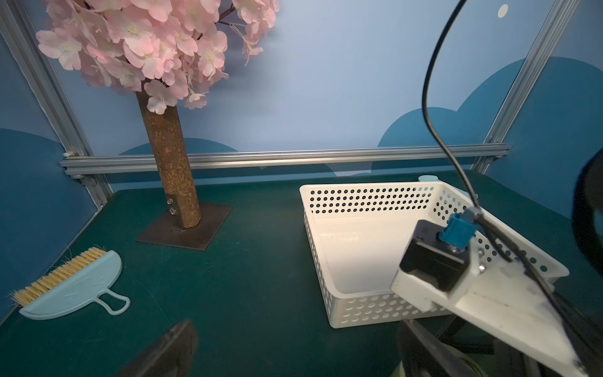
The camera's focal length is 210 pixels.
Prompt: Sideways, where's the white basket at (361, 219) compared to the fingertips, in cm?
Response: right by 14.1

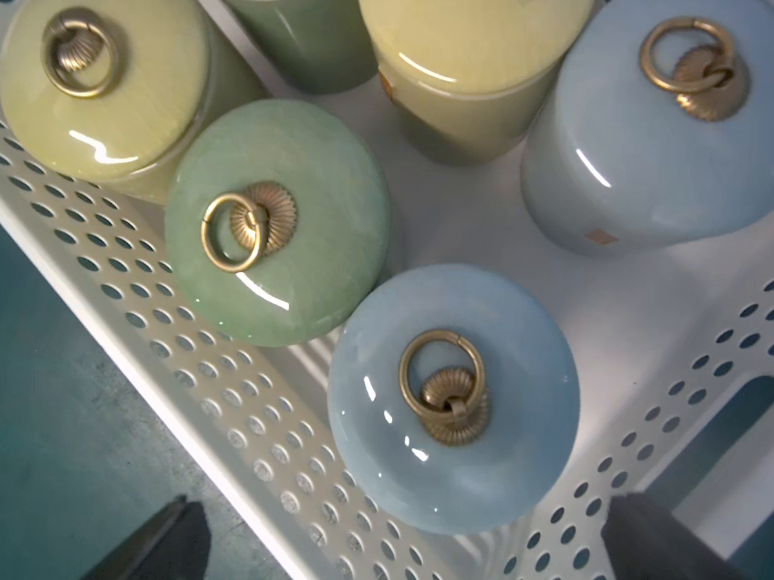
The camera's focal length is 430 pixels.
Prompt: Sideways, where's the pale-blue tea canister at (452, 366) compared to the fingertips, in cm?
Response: right by 1.5

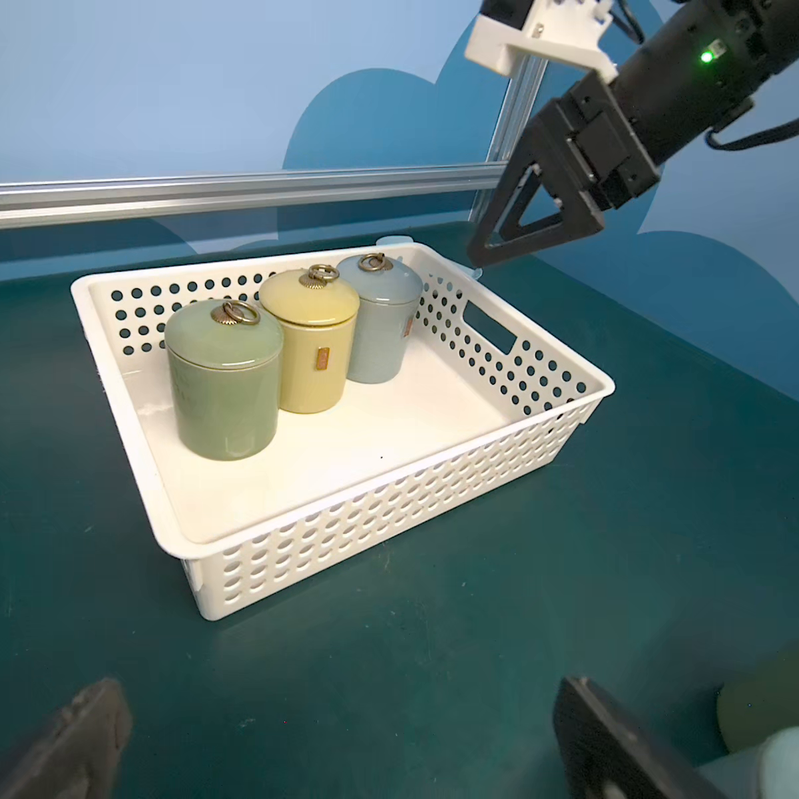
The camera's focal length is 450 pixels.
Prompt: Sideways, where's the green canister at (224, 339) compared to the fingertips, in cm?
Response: left by 7.5

